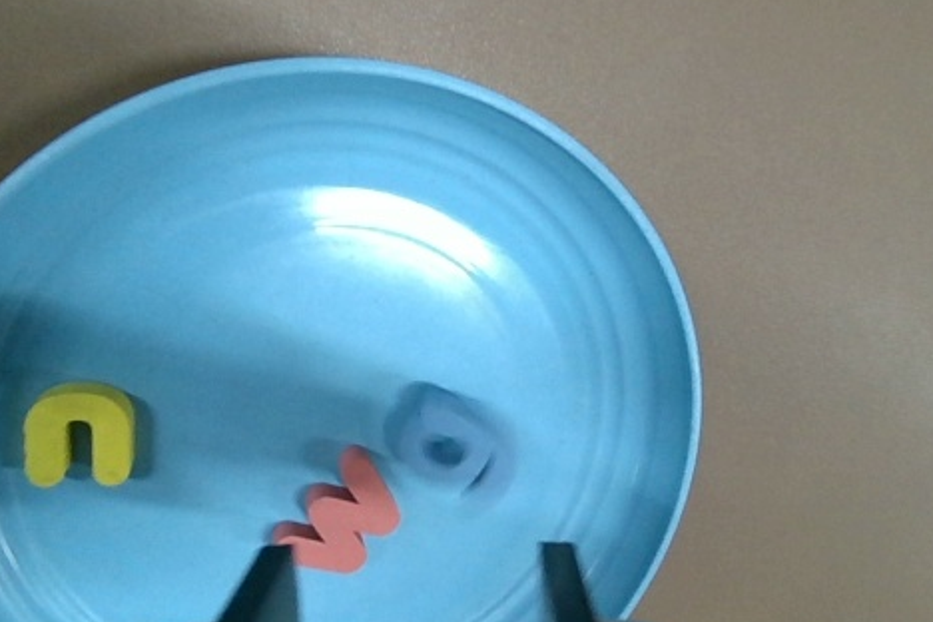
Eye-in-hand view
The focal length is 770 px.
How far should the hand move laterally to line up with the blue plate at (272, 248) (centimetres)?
4 to the left
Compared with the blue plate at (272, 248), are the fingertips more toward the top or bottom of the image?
bottom
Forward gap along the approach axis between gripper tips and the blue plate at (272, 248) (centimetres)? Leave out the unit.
3
